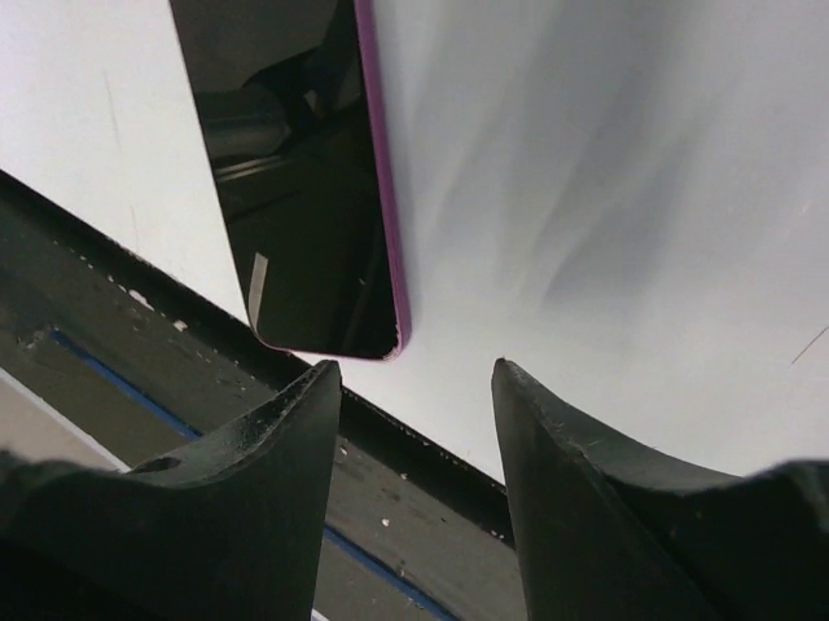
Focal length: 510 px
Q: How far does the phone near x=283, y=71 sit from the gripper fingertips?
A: Roughly 10.0 centimetres
